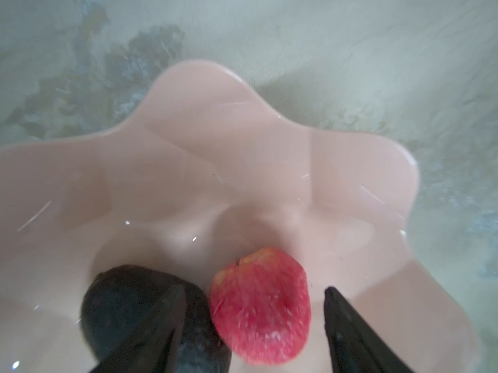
**Question:** To centre the blackish avocado in the shot, which way should the camera pan, right or left?
A: right
B: left
**Answer:** B

**Question:** From the wrist camera's view, if the gripper slides left, is it moving toward or away from the blackish avocado?
A: toward
B: away from
**Answer:** A

